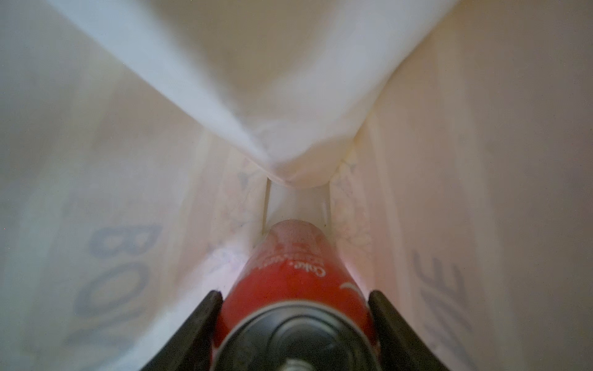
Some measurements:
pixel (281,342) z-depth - 0.062 meters
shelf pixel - Can't see any shelf
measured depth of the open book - No open book in this image
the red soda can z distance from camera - 0.073 meters
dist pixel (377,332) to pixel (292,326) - 0.039 meters
